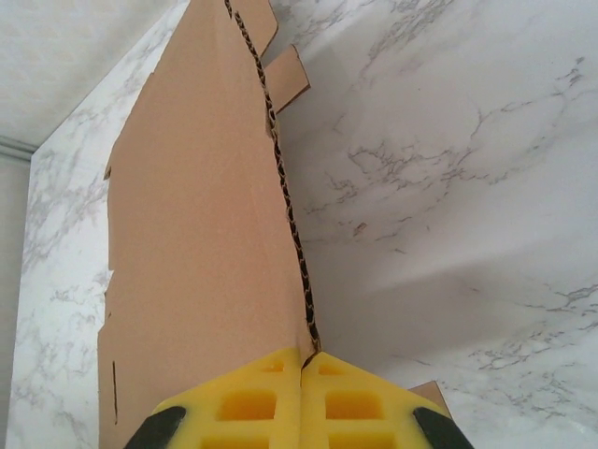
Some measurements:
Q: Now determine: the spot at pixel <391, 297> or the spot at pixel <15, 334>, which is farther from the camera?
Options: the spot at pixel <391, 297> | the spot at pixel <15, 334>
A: the spot at pixel <15, 334>
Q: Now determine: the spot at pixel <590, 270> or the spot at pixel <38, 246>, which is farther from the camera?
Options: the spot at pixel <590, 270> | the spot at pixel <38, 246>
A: the spot at pixel <38, 246>
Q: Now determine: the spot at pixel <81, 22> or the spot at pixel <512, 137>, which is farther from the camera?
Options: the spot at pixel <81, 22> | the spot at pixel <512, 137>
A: the spot at pixel <81, 22>
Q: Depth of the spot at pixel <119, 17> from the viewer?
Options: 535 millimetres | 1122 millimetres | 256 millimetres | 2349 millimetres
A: 535 millimetres
